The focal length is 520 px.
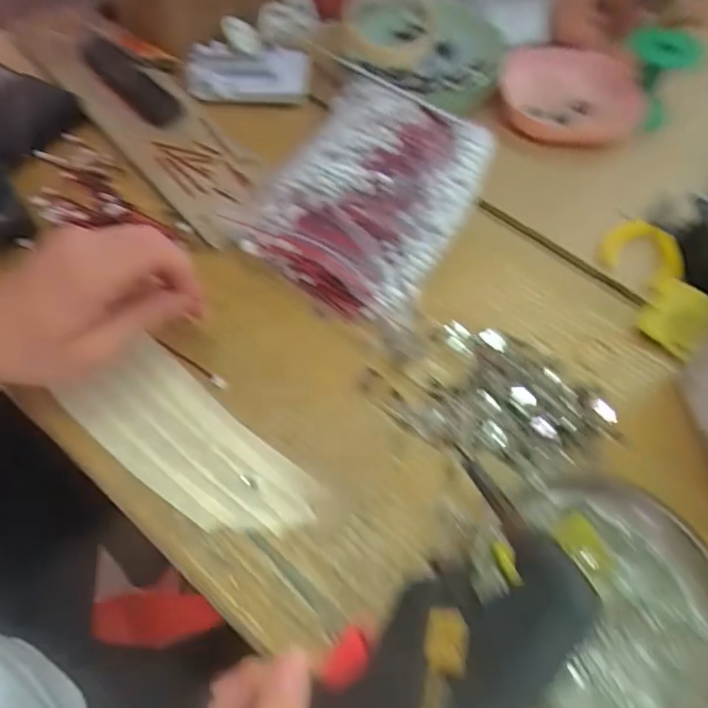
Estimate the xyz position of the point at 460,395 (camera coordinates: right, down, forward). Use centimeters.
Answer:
(7.3, 2.8, 35.3)

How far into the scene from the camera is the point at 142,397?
337mm

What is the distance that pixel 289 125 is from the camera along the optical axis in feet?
1.736

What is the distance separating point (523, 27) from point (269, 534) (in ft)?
1.959

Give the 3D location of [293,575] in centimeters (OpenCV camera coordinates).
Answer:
(-3.4, 12.5, 29.3)

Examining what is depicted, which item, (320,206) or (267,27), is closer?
(320,206)

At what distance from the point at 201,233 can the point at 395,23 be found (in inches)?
14.44

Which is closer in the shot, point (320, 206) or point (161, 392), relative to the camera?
point (161, 392)

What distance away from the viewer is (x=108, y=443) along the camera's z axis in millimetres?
321

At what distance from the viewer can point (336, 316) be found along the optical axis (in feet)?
1.254

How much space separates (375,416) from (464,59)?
40.8 cm

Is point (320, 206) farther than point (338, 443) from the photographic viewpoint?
Yes

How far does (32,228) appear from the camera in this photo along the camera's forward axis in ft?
1.290

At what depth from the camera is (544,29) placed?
585mm

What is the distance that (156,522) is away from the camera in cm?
30.1

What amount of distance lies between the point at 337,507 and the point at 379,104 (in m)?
0.334

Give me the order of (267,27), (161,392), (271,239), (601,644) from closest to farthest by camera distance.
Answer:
(601,644), (161,392), (271,239), (267,27)

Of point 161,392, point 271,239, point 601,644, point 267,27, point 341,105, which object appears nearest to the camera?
point 601,644

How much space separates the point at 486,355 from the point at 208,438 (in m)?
0.198

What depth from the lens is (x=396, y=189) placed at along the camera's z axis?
39.5 cm

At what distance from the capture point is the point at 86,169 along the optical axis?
44.5cm

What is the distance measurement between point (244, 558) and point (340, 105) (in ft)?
1.315

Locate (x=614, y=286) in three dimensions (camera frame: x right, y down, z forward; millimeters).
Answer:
(205, -53, 407)
